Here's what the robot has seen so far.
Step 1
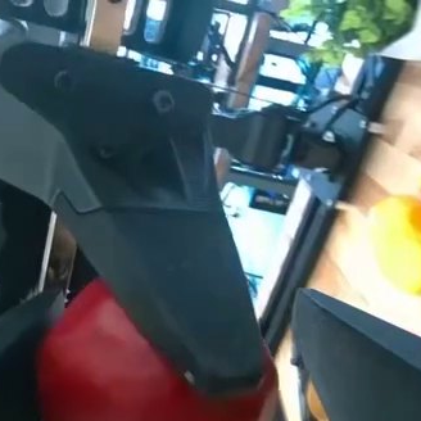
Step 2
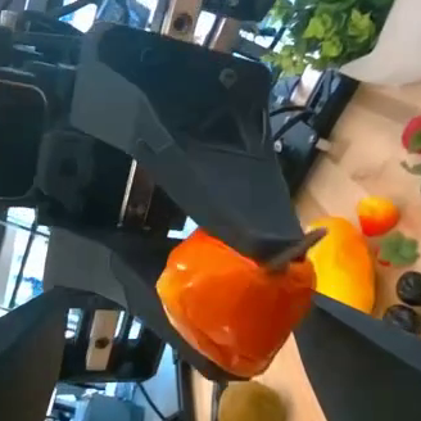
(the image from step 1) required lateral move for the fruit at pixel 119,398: left
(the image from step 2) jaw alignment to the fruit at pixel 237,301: 1 centimetre to the right, 2 centimetres up
